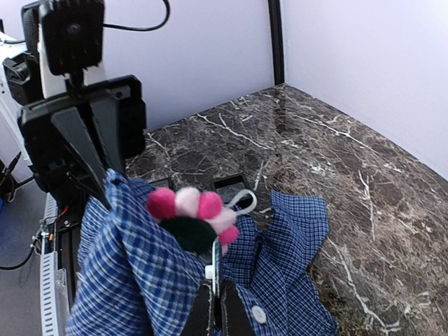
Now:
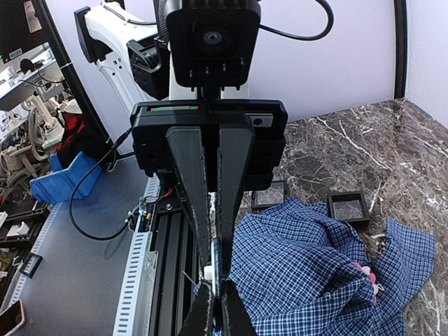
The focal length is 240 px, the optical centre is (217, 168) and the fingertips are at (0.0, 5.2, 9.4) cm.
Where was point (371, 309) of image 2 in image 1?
[272, 275]
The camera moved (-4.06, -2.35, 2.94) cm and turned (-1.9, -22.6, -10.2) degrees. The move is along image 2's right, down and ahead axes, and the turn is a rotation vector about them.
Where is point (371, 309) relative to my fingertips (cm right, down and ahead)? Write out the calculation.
Same point in image 1: (272, 275)
Lens distortion: too large to triangulate
Estimated depth ≈ 17.6 cm
Right of the camera ≈ 15.3 cm
Down from the camera ≈ 14.0 cm
Offset = (right, down, depth) - fingertips = (15.3, 14.0, 17.6) - (0.0, 5.2, 9.4) = (15.3, 8.8, 8.2) cm
Would the fingertips close on that exact spot? no
